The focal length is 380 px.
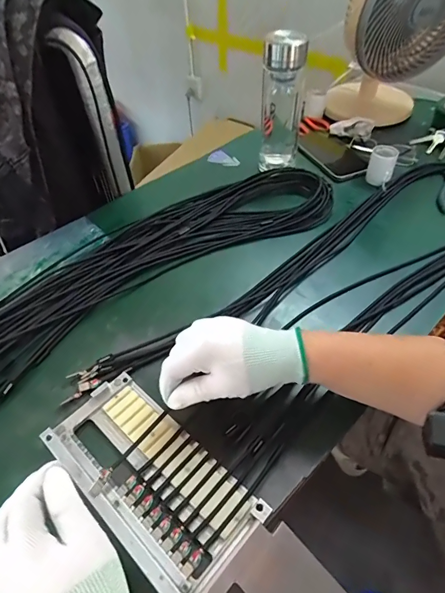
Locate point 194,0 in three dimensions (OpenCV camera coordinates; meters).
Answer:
(-0.105, -1.117, 1.432)

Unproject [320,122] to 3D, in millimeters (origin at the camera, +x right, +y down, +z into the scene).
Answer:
(200, -355, 776)

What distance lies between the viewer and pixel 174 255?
0.540 metres

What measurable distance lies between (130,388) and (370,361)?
0.786 feet

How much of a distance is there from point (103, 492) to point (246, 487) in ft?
0.404

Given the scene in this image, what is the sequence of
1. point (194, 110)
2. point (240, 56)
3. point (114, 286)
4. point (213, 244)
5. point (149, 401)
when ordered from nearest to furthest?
1. point (149, 401)
2. point (114, 286)
3. point (213, 244)
4. point (240, 56)
5. point (194, 110)

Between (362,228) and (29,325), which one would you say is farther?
(362,228)

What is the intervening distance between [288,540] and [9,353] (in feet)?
1.136

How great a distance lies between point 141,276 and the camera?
516 millimetres

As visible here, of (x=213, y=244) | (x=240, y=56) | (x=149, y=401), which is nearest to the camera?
(x=149, y=401)

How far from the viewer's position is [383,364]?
1.120 feet

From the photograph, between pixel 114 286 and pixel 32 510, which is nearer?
pixel 32 510

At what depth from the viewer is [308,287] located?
0.498m

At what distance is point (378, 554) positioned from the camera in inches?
34.28

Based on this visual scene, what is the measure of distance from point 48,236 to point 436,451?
1.864 ft

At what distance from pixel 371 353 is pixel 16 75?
20.62 inches

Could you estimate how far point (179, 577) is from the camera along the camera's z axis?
0.940 ft

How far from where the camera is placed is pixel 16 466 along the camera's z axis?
36.0 centimetres

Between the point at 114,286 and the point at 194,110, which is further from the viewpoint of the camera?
the point at 194,110

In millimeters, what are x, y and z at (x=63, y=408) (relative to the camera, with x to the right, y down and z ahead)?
(-166, 117, 397)

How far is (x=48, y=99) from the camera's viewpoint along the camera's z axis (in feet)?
1.688

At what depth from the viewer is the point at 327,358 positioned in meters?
0.353

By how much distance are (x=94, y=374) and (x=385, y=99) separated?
2.535 feet
